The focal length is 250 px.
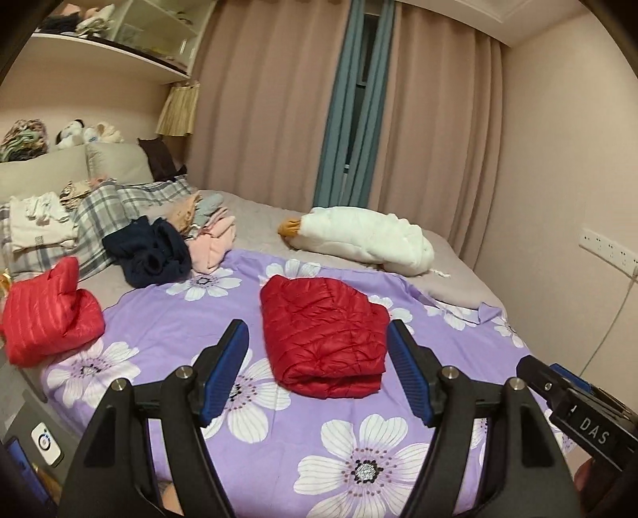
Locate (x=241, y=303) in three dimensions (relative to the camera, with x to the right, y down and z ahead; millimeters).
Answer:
(-223, 118, 654)

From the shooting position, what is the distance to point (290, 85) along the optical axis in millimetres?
1231

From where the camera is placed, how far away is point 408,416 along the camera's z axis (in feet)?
1.217

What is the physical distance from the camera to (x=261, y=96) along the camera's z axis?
126.6 centimetres

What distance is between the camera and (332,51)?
3.671 feet

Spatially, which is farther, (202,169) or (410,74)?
(202,169)

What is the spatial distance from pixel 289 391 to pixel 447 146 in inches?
61.07

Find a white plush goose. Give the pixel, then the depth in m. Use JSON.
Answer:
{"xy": [365, 241], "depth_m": 0.841}

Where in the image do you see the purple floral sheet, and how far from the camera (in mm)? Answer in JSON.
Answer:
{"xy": [223, 302], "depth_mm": 639}

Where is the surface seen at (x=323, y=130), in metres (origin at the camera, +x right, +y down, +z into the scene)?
(0.015, -0.788, 1.326)

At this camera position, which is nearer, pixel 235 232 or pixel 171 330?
pixel 171 330

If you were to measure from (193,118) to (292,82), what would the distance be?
0.677 metres

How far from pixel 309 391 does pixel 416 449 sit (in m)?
0.224

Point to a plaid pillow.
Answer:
[111,217]

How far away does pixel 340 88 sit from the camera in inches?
47.95

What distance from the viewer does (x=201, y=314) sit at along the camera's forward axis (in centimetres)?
56.6

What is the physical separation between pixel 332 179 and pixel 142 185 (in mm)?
1098

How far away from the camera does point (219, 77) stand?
121.1 cm

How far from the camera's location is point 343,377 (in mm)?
417

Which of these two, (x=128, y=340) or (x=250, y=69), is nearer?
(x=128, y=340)

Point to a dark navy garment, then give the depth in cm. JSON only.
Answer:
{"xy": [149, 250], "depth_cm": 61.9}
